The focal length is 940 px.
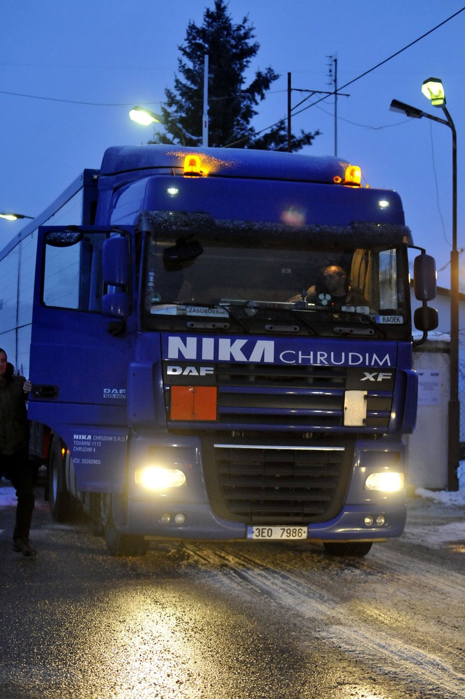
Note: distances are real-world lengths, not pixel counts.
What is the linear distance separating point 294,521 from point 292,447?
603 mm

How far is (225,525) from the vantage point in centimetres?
755

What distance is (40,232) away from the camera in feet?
27.4

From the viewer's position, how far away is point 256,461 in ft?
25.0

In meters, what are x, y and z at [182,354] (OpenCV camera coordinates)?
(-0.40, 0.04, 7.51)

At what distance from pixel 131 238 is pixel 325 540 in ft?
9.74

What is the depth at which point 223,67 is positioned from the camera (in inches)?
1852

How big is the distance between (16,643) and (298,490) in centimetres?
284

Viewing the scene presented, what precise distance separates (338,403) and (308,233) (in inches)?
57.3

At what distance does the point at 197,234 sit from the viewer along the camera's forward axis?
775 centimetres

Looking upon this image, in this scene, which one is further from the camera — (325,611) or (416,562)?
(416,562)

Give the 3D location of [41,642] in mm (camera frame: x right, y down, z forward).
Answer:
(-1144, 1751, 5646)

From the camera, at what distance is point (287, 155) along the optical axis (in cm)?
894

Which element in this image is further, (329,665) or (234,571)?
(234,571)

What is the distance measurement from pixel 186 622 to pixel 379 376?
272 cm

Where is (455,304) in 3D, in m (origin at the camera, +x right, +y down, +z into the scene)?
(4.40, -0.89, 18.58)

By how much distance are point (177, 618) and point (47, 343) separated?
10.2 ft

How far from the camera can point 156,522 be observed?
7533mm

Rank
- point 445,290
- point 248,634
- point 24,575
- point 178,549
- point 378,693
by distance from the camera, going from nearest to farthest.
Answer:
point 378,693 → point 248,634 → point 24,575 → point 178,549 → point 445,290

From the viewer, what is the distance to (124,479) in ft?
25.4

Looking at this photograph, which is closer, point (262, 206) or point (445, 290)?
point (262, 206)

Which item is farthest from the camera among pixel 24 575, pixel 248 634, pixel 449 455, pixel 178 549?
pixel 449 455

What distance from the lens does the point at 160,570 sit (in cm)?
803
